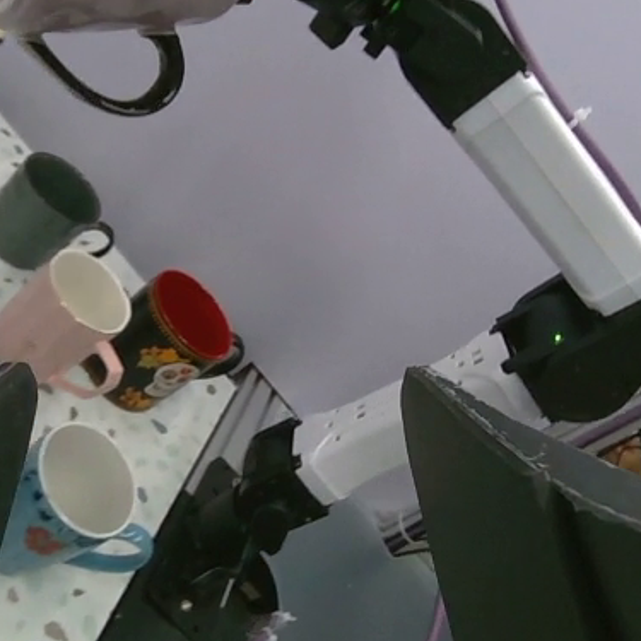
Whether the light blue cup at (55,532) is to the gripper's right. No.
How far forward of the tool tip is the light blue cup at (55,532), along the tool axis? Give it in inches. 2.9 in.
